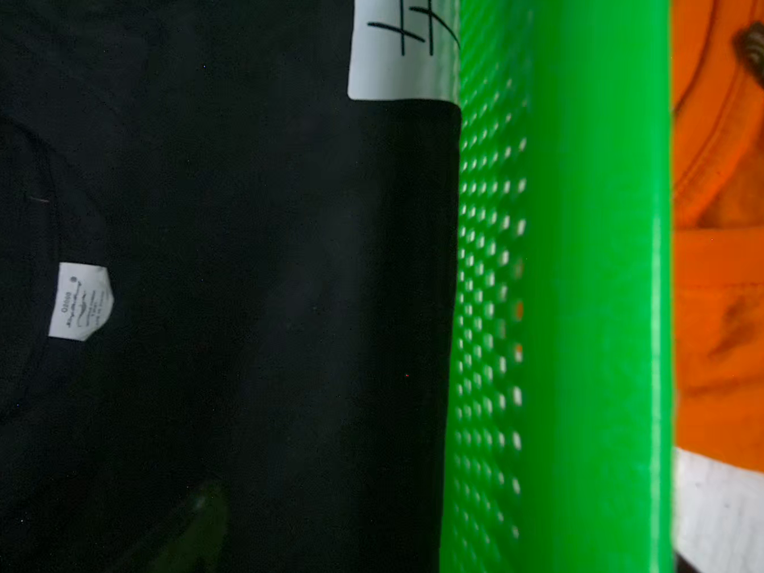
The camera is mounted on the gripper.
What is the vertical displacement of the black t-shirt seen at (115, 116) from the gripper axis in the gripper's frame? [mm] Positive means down.
-76
Please report the left/right offset of the black t-shirt from the gripper. [mm] Positive means left.
+121
Looking down the gripper's axis, how far ahead of the tips is the black t-shirt? [mm]
108
